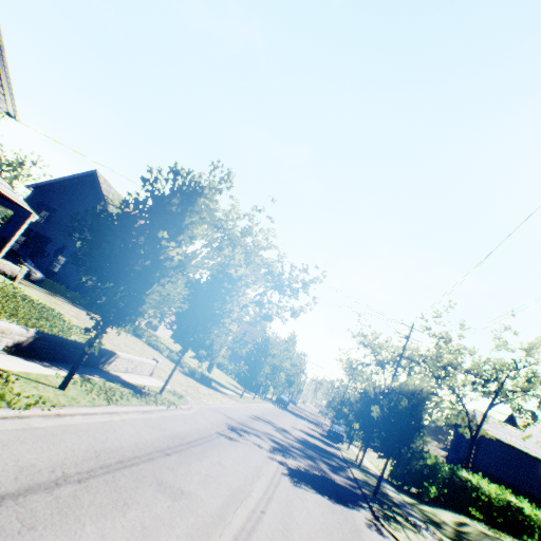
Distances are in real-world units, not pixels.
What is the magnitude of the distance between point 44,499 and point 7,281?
19.8 meters

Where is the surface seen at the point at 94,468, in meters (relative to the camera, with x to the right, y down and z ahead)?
(-3.10, 3.53, 6.13)

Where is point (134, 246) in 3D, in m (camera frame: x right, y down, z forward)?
(-3.68, -0.63, 9.55)

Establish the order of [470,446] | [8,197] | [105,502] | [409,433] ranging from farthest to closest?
[470,446] → [8,197] → [409,433] → [105,502]

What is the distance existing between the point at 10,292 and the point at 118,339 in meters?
6.96

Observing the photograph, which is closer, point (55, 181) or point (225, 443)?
point (225, 443)

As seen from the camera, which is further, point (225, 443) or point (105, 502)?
point (225, 443)

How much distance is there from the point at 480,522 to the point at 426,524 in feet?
36.1

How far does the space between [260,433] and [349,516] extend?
25.7ft

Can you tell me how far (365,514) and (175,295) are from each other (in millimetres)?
10785

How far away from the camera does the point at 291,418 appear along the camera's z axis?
37.4 metres

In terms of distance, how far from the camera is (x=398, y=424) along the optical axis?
16.1m

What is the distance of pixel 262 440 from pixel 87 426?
1055cm

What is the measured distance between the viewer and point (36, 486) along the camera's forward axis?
489 centimetres

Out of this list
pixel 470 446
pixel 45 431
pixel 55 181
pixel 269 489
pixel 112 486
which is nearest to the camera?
pixel 112 486

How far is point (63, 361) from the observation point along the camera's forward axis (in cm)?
1213

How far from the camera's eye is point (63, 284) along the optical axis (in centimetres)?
3098

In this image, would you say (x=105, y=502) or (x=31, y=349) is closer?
(x=105, y=502)

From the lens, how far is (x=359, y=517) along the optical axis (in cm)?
1129

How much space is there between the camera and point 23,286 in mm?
21672

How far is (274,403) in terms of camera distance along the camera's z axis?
4847 cm

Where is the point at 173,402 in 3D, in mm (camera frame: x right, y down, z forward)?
(-3980, 5515, 14271)

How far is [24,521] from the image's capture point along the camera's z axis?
4135 millimetres
